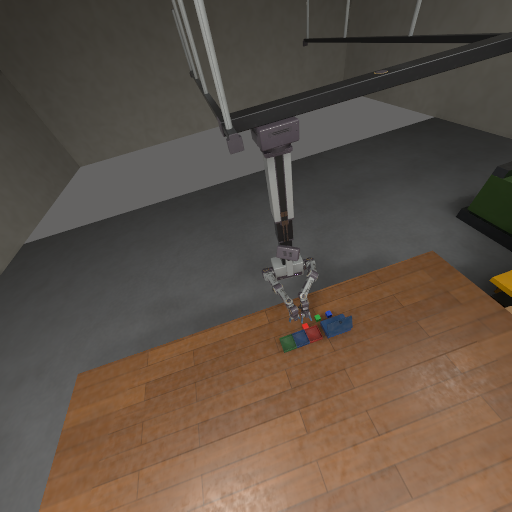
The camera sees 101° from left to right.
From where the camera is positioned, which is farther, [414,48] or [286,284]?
[414,48]

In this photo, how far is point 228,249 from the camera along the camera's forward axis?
156.97 inches

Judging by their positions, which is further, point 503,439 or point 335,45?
point 335,45

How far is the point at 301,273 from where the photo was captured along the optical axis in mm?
2127

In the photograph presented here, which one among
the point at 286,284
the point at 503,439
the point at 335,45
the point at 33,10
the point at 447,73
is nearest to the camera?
the point at 503,439

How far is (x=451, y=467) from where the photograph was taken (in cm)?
123.1

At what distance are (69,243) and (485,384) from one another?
7.258m

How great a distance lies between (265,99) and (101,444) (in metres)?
11.089

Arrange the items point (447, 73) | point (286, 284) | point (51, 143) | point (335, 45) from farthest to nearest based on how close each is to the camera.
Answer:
point (335, 45) → point (51, 143) → point (447, 73) → point (286, 284)

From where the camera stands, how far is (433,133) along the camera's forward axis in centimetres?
551.5

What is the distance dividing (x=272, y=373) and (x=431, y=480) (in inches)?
42.32

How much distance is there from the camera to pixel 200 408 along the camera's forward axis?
64.73 inches

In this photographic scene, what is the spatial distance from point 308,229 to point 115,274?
385.7 centimetres

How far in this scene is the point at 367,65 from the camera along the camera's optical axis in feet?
25.507

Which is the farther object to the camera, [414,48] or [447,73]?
[414,48]

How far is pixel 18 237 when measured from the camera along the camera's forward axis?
5384 mm

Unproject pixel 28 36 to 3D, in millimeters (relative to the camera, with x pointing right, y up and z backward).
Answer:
(-6792, 6553, -6209)

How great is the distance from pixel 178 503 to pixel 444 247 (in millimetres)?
4228

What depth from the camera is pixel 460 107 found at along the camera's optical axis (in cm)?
546.6

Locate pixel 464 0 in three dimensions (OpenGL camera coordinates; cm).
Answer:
(477.0, 584.6, -475.8)

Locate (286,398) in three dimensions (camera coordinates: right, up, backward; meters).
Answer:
(0.233, -1.089, -1.590)

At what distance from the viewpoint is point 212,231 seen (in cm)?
443.1

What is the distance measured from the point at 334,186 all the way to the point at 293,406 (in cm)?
443.5
